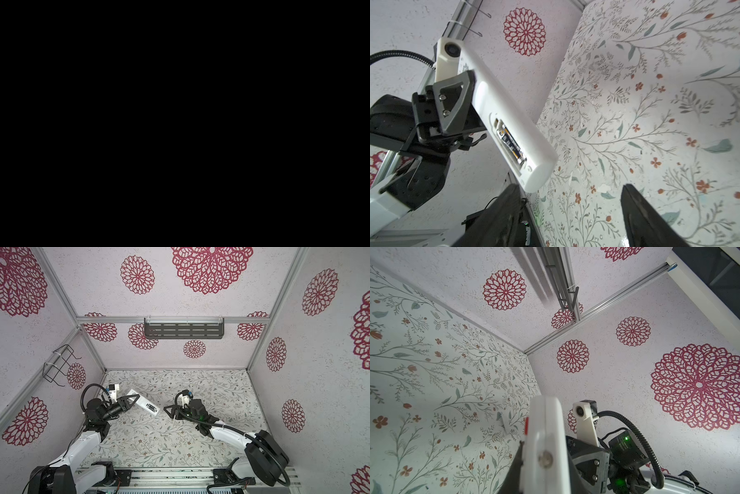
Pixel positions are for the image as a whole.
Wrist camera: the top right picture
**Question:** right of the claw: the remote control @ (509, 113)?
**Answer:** No

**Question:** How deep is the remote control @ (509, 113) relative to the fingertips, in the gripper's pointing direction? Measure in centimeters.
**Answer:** 7 centimeters

